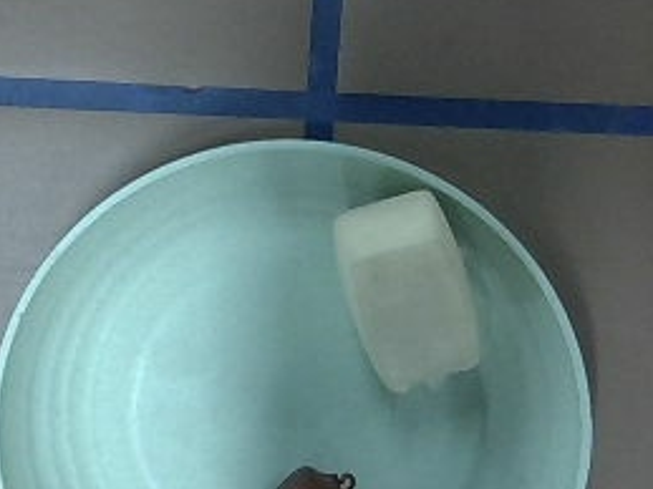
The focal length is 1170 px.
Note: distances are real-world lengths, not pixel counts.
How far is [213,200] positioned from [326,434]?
94 mm

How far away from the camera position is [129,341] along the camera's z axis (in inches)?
15.97

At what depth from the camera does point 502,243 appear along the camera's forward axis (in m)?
0.384

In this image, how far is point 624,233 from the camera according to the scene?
41.1cm

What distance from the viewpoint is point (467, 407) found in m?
0.417

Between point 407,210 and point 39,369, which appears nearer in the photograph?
point 407,210

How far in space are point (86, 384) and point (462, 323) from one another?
13.3 cm

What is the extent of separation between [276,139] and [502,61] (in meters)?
0.081

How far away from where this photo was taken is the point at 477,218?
38.1 centimetres

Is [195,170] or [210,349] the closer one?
[195,170]

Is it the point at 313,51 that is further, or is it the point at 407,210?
the point at 313,51

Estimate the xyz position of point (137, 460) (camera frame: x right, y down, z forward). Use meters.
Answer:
(-0.067, 0.077, 0.414)

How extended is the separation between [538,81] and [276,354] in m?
0.130

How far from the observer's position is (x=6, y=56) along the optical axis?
0.388 meters

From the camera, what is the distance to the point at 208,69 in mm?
393

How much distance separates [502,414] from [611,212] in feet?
0.260

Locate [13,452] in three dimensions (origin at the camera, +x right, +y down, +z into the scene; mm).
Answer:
(-106, 71, 391)

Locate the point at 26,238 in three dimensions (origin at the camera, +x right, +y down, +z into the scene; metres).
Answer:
(-0.105, -0.002, 0.400)

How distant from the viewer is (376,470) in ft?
1.378

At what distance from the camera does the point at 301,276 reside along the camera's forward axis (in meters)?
0.406

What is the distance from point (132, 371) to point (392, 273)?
106 millimetres
